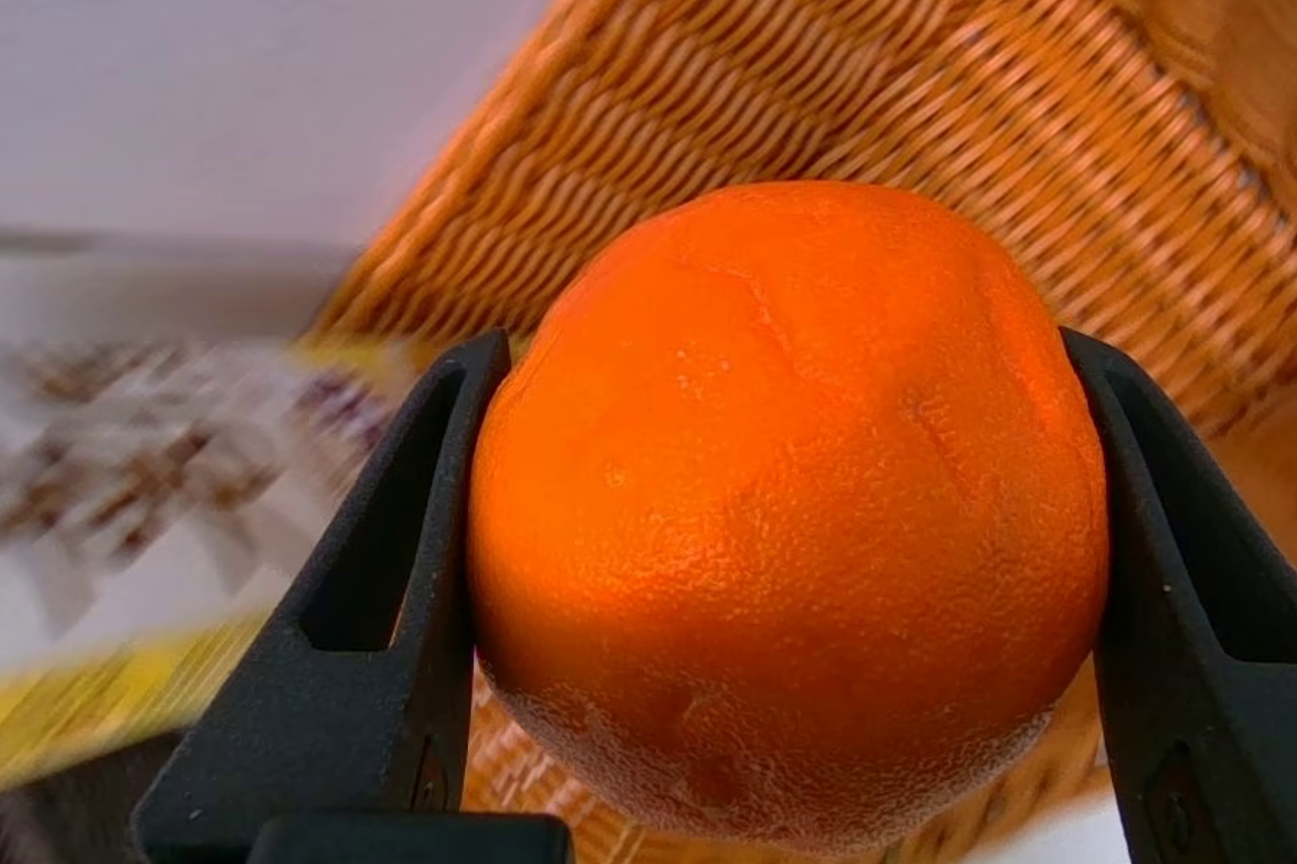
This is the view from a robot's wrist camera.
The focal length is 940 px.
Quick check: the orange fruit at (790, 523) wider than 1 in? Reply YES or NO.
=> YES
